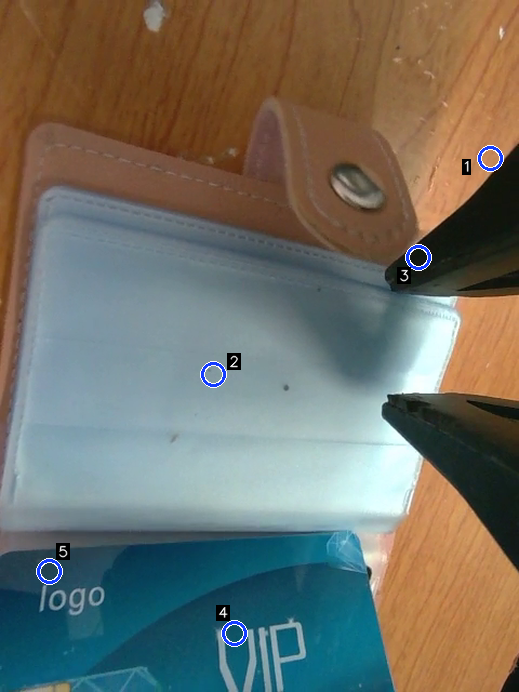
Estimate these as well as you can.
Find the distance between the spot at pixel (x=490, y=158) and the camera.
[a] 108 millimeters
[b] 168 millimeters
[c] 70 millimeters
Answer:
[a] 108 millimeters
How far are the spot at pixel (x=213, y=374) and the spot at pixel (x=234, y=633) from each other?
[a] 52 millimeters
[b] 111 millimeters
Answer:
[a] 52 millimeters
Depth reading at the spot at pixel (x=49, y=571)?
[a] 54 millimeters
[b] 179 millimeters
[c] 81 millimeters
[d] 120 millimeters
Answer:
[c] 81 millimeters
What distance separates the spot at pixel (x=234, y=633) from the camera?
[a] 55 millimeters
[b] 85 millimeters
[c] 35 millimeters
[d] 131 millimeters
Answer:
[b] 85 millimeters
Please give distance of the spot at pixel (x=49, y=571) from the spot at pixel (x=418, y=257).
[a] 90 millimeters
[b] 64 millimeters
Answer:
[a] 90 millimeters
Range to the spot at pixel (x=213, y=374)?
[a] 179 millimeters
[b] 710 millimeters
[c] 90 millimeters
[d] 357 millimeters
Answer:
[c] 90 millimeters
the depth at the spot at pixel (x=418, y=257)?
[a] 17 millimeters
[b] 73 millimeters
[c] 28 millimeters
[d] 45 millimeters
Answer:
[b] 73 millimeters
